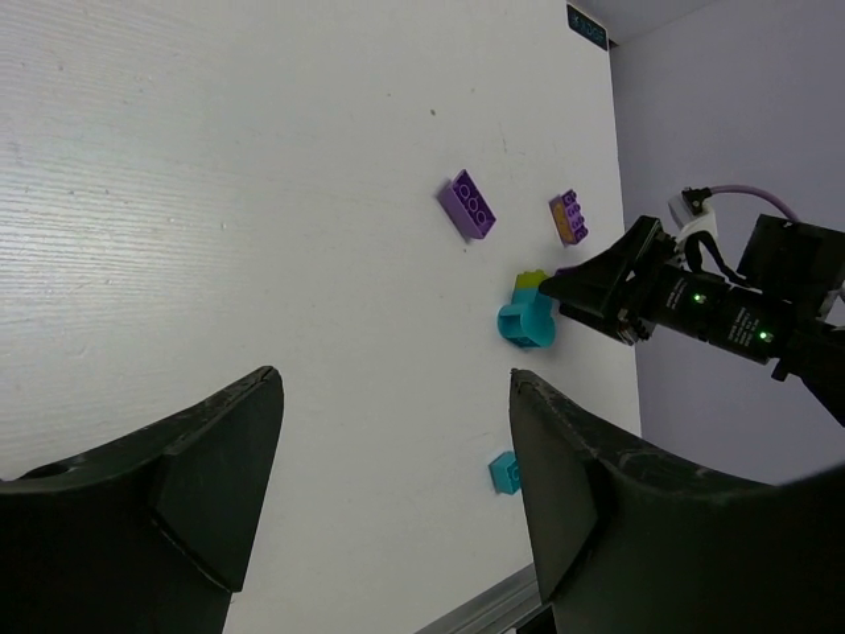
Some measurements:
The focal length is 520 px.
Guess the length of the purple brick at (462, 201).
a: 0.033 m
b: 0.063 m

b

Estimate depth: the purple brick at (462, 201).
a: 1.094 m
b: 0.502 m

b

